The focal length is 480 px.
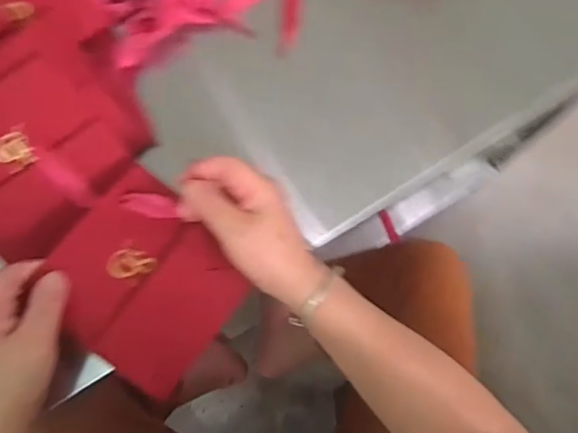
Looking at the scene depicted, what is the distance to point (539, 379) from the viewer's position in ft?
3.710

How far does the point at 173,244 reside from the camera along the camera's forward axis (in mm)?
398

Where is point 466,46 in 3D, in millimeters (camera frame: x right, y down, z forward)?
(224, -215, 610)

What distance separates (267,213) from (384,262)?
0.326 meters

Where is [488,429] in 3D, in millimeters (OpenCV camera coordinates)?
(135, 144, 326)

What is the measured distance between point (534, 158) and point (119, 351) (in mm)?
1043

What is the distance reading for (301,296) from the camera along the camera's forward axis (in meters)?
0.360

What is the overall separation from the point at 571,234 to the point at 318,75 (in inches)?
33.36

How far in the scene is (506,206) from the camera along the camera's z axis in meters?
1.150

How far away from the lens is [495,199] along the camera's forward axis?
1.155 meters

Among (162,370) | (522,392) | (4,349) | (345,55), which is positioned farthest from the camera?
(522,392)

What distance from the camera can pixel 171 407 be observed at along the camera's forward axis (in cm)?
73.3

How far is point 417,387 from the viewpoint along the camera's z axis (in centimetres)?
34.7

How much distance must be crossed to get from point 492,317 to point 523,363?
12.4 centimetres

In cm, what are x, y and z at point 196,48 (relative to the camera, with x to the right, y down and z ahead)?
(-9.9, -18.0, 51.8)

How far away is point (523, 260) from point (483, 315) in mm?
162

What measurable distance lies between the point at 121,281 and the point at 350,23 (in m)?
0.397

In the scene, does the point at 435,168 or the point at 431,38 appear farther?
the point at 431,38

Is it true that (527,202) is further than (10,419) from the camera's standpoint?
Yes

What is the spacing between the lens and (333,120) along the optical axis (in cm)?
63.5

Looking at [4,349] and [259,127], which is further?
[259,127]

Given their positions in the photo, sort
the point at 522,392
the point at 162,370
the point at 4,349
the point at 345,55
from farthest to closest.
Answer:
the point at 522,392 → the point at 345,55 → the point at 162,370 → the point at 4,349

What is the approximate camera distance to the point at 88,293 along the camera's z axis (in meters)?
0.372
